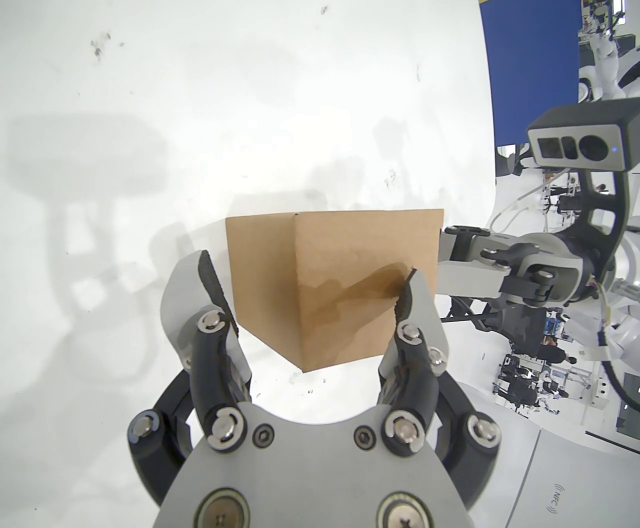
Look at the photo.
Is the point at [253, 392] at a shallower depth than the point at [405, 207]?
Yes

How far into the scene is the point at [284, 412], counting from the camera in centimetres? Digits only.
23.1

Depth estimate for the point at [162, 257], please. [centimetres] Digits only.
14.2

